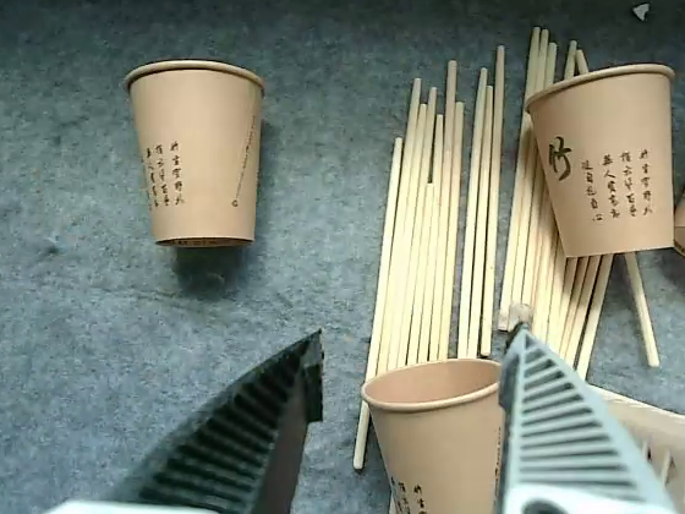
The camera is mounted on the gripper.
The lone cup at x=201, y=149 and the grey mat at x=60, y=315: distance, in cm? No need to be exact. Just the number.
13
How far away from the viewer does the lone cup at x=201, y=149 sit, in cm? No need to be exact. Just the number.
28
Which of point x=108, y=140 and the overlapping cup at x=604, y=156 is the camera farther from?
point x=108, y=140
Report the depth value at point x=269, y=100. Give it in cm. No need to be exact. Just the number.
35
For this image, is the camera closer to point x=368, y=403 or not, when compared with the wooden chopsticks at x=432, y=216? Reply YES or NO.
YES
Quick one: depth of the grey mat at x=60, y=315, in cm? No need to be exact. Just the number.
33
